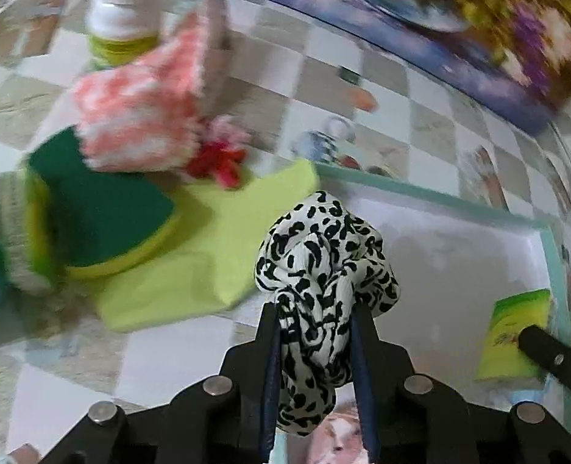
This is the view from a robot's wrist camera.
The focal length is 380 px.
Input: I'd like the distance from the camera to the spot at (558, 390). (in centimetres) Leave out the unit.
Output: 27.5
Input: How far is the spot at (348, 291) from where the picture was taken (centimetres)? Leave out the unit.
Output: 11.7
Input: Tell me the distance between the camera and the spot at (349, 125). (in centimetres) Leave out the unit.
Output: 32.7
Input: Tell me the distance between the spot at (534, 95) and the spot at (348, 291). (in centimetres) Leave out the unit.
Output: 47.7
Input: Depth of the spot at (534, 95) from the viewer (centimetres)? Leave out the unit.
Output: 40.5
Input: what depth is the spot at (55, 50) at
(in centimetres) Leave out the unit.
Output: 25.9
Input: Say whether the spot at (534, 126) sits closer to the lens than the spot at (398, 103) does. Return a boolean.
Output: false
